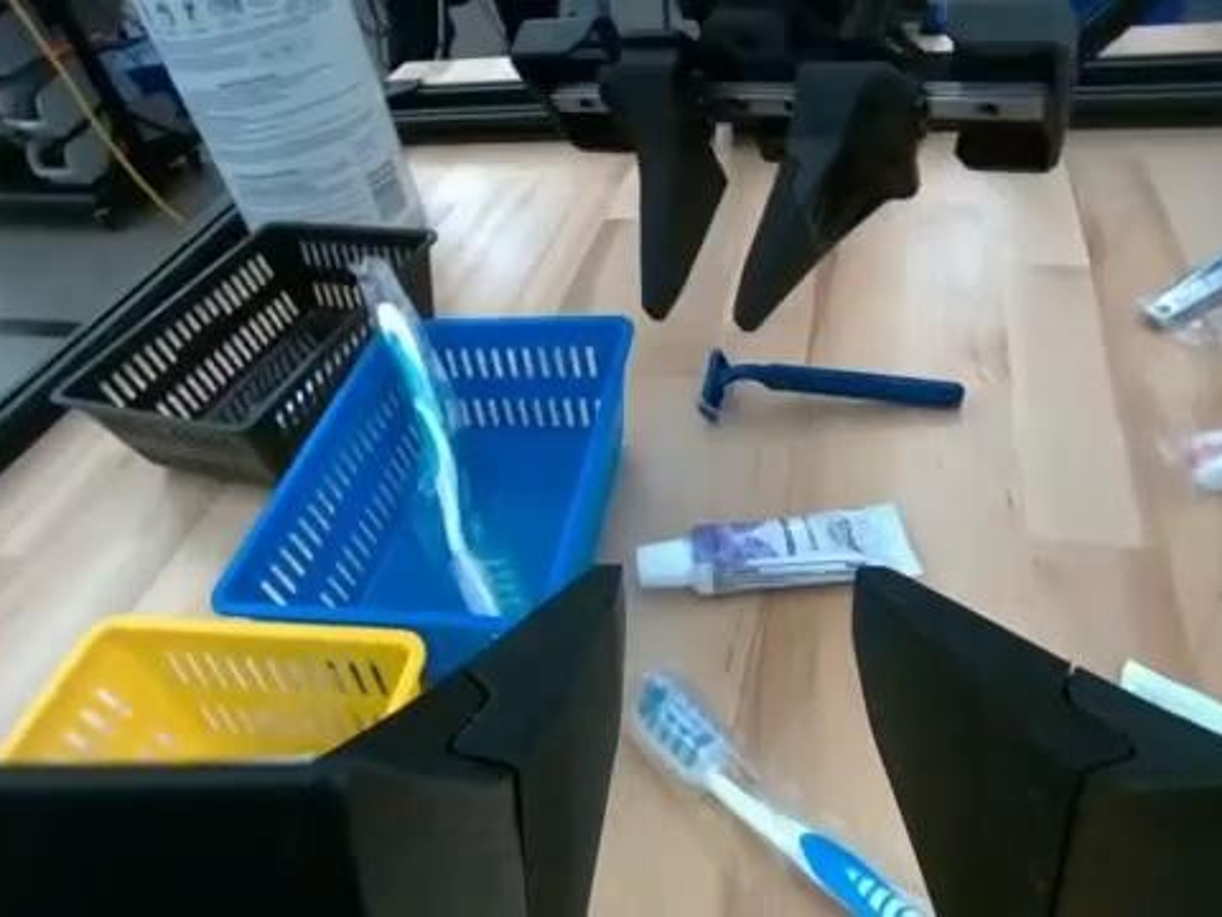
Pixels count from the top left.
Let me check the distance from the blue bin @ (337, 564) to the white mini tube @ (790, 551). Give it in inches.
6.6 inches
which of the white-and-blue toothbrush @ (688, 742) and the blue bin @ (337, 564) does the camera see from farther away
the blue bin
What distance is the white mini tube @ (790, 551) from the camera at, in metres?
0.294 metres
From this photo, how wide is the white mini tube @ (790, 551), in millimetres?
24 millimetres
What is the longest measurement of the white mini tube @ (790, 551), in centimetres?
10.1 centimetres
